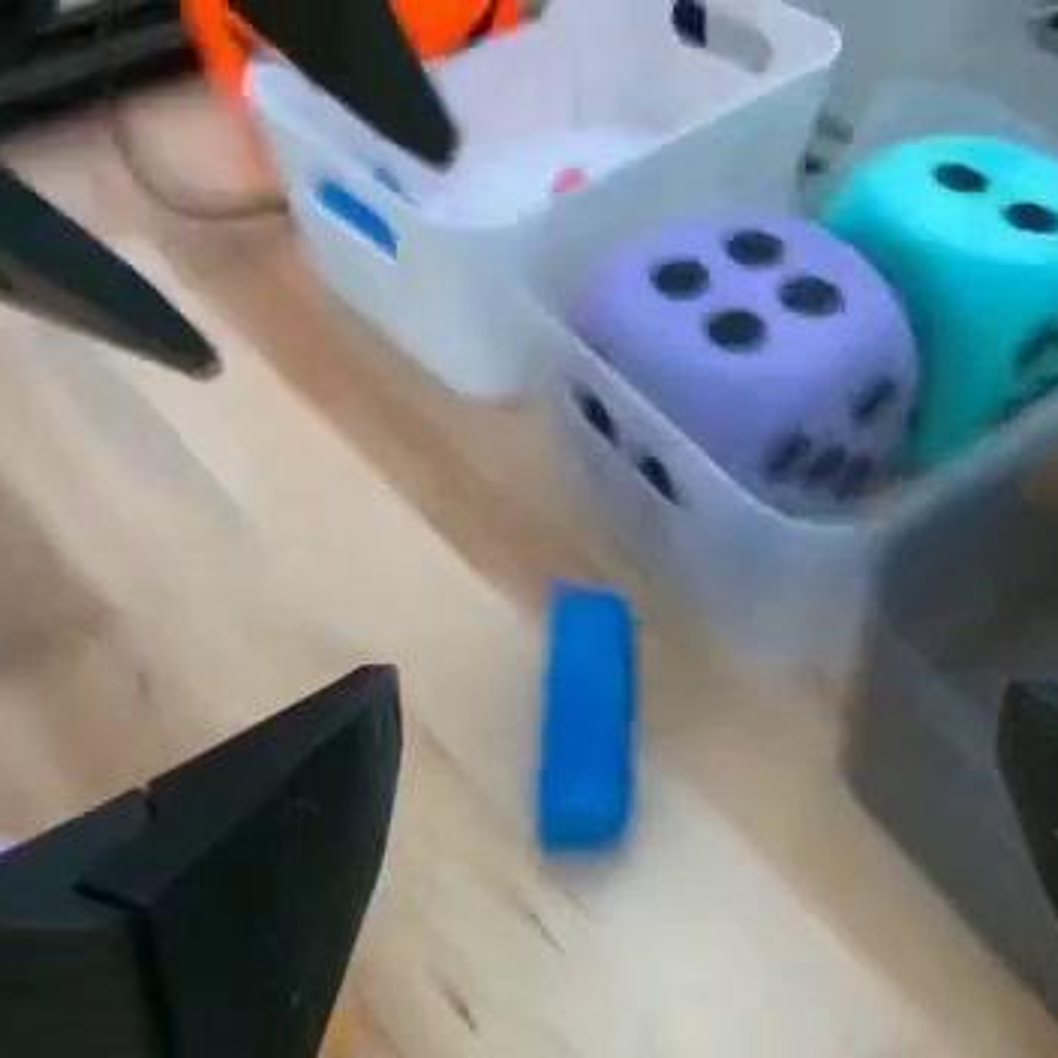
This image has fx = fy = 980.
If the photo were cut vertically halfway between the purple die at (755, 359) and the blue brick at (587, 713), would the purple die at (755, 359) be on the right or left piece? Return JSON. -> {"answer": "right"}
Which piece, right or left, would the blue brick at (587, 713) land in if the picture were sliced top to bottom at a point between the purple die at (755, 359) and the blue brick at (587, 713)? Return JSON. -> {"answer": "left"}
Scanning this photo from top to bottom, which do you reach first, the purple die at (755, 359) or the blue brick at (587, 713)? Return JSON. -> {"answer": "the purple die"}
In top-left-origin pixel coordinates, would checking whether the y of the purple die at (755, 359) exceeds the y of the blue brick at (587, 713) return true? Return JSON. -> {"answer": "no"}
